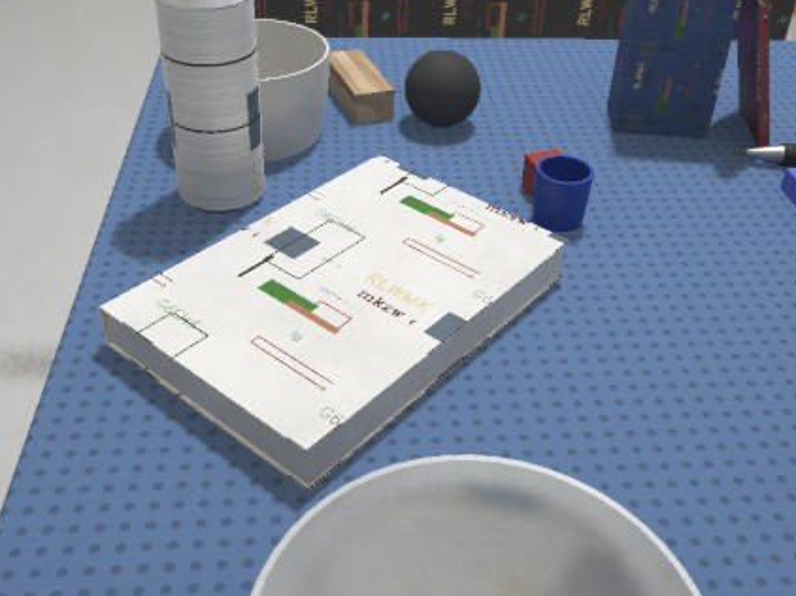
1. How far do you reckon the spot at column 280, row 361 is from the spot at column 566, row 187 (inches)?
8.3 inches.
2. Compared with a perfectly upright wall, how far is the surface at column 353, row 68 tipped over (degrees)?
90 degrees.
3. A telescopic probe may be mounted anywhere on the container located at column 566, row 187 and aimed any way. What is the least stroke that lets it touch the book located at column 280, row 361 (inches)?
1.3 inches.
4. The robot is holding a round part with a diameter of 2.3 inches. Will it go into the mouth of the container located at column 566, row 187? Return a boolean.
False
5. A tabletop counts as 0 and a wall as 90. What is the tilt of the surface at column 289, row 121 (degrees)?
84 degrees.
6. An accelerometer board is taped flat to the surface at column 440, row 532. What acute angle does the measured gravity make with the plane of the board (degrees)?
42 degrees.
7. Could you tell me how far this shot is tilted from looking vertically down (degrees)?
52 degrees.
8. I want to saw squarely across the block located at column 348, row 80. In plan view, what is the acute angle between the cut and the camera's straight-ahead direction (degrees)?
69 degrees.
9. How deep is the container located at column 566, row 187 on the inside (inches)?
1.3 inches.
